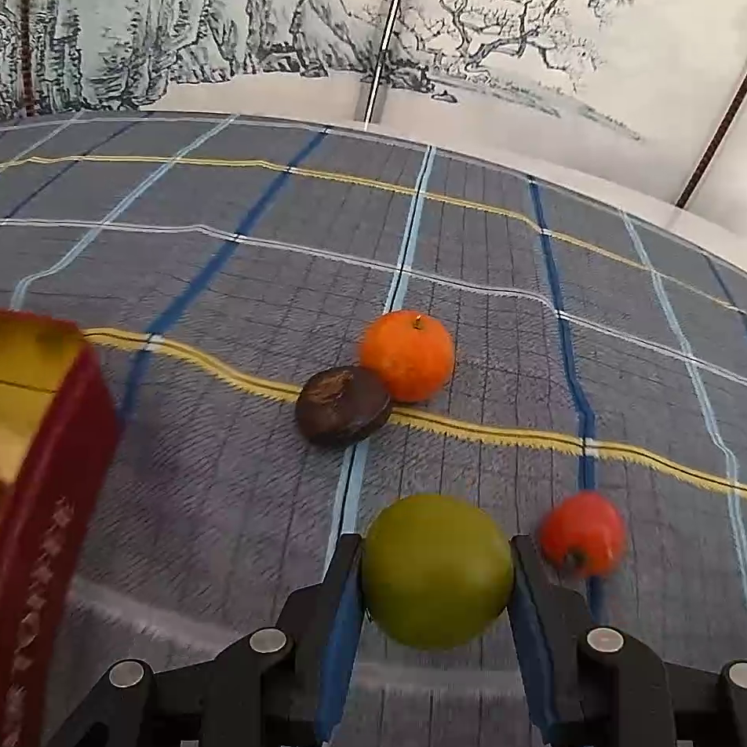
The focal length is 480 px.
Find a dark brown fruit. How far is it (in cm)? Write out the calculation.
Position in the image: (344, 407)
Edge pixels: (299, 433), (380, 380)
Size in pixels = sqrt((380 - 299)^2 + (433 - 380)^2) = 97 px
Physical size: about 3.8 cm
Distance = focal length * physical size / size in pixels = 480 * 3.8 / 97 = 18.8 cm
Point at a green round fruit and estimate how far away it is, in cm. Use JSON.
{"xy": [438, 584], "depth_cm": 10.0}
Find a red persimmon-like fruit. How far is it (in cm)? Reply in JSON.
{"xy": [583, 534], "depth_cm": 16.8}
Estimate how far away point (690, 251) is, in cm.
44.5
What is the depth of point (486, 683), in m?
0.150
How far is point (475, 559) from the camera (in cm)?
10.3
